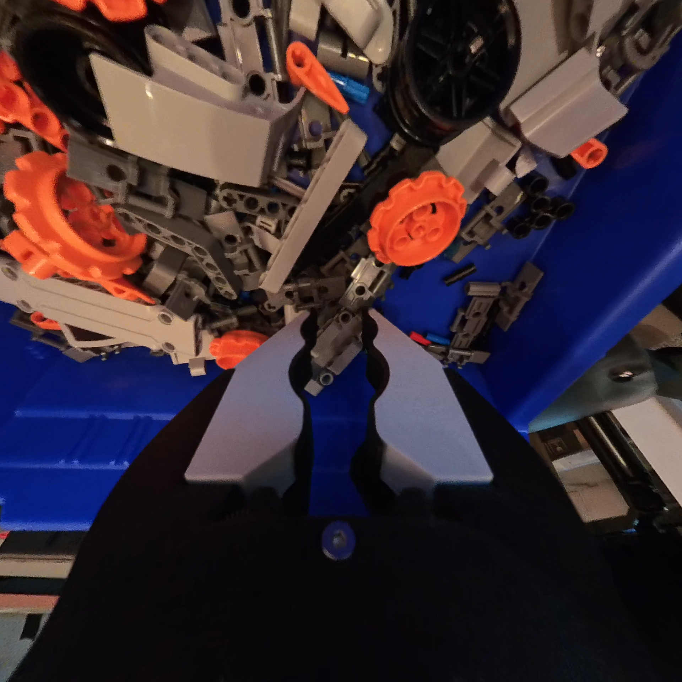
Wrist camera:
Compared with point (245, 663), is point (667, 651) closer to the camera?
no
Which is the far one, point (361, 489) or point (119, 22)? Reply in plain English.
Out of point (361, 489) and point (119, 22), the one further from the camera is point (361, 489).
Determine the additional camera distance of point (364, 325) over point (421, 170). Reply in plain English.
Along the optical axis, point (364, 325) lies beyond point (421, 170) by 0.9 inches.
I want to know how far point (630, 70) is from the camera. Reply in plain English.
Point (630, 70) sits 3.5 inches from the camera.
